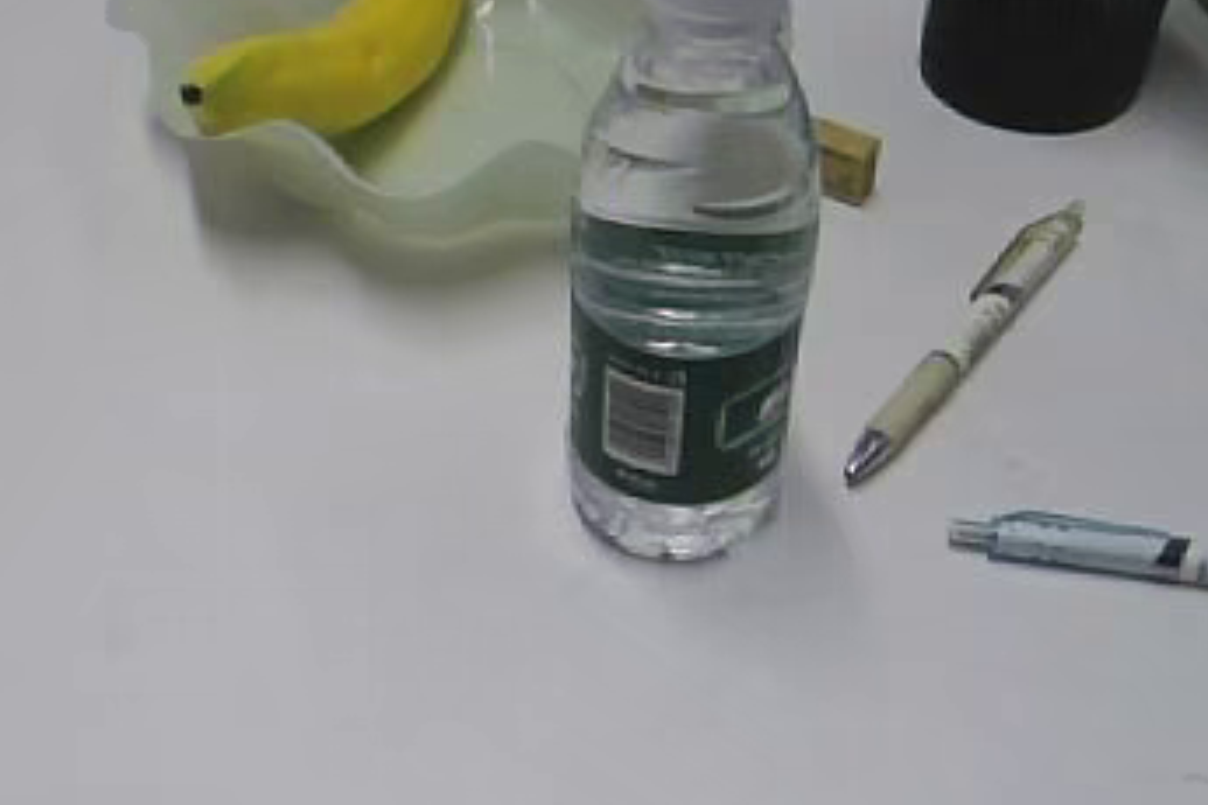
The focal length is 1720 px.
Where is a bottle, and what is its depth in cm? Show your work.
Position in the image: (698, 194)
Edges: (572, 225), (814, 225)
Apparent size = 814 − 572 = 242 px
Physical size ≈ 5.5 cm
Distance = focal length × physical size / apparent size = 1720 × 5.5 / 242 = 39.1 cm
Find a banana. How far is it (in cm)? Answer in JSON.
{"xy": [337, 71], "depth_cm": 54.5}
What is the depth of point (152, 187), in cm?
57.0
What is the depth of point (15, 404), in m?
0.502
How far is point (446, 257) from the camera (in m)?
0.547
